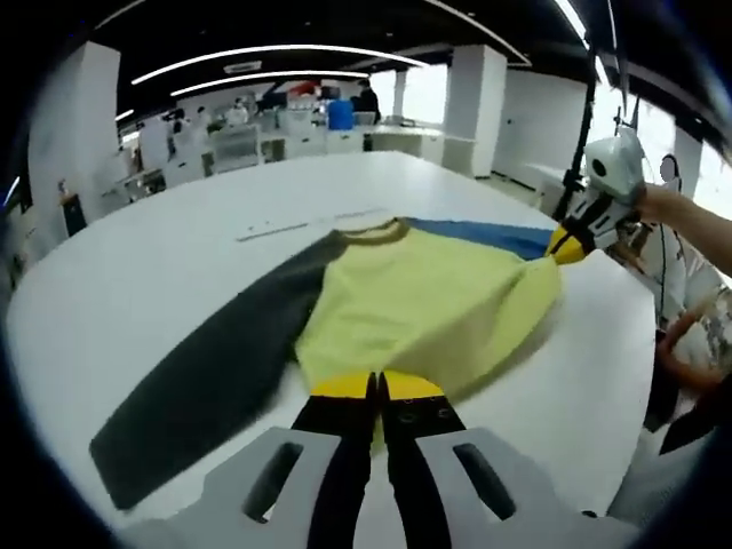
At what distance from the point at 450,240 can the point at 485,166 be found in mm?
4376

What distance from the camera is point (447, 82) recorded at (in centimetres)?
381.2

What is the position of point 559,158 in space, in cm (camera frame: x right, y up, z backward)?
(328.9, 197.1, -309.3)

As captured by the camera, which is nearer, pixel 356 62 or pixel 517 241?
pixel 517 241

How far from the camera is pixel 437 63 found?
147.89 inches

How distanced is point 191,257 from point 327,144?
212.7 cm

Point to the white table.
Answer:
(148,263)

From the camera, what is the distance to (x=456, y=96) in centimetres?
341.4

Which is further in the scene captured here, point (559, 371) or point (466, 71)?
point (466, 71)

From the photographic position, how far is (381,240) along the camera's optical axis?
1.184 ft

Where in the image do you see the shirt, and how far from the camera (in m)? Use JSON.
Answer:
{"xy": [423, 310], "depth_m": 0.249}

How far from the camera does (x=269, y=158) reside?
2087 millimetres

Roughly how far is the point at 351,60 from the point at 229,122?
10.870 feet

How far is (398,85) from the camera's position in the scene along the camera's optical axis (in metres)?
4.92

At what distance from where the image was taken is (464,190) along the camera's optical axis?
2.073 feet

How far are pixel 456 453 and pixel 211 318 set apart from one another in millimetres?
266

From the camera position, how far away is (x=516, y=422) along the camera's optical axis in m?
0.15

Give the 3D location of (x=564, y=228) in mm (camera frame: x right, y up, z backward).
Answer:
(241, 51, -240)
